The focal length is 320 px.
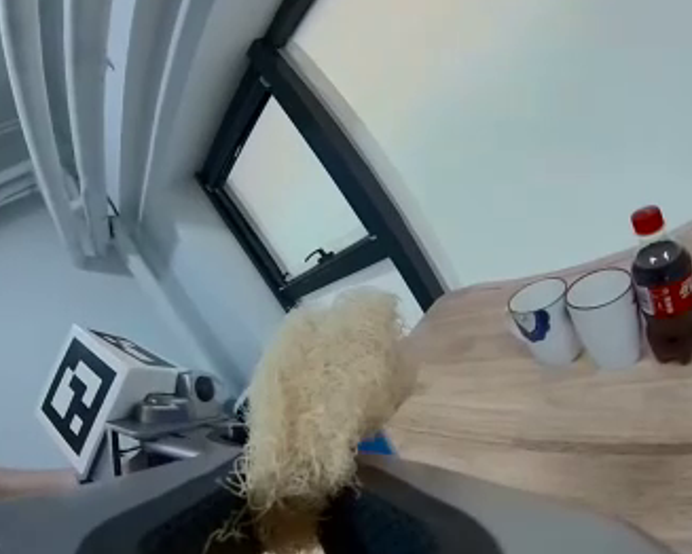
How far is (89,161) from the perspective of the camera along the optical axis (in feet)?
3.796

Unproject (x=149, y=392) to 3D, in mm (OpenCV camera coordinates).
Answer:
(-107, 64, 149)

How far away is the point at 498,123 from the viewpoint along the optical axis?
80.8cm

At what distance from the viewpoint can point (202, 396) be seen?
184mm

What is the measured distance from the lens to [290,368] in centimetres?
9.5

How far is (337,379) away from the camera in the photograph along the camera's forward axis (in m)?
0.095

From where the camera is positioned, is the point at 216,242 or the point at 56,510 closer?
the point at 56,510

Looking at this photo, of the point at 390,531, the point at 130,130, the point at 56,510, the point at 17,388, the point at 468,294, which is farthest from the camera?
the point at 17,388

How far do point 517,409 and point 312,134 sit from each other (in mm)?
1031

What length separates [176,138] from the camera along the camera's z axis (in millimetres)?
1236

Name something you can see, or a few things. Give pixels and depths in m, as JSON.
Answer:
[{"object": "scrubber", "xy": [314, 377], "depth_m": 0.095}]

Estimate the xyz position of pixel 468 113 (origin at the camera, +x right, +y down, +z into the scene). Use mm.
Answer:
(353, -457, 839)

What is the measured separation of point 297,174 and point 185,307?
4.426 feet

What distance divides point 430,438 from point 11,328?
8.692 ft

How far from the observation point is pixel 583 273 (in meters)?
0.502

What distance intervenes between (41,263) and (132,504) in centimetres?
274.1

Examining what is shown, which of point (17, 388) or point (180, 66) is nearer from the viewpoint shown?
point (180, 66)

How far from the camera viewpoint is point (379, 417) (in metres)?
0.097
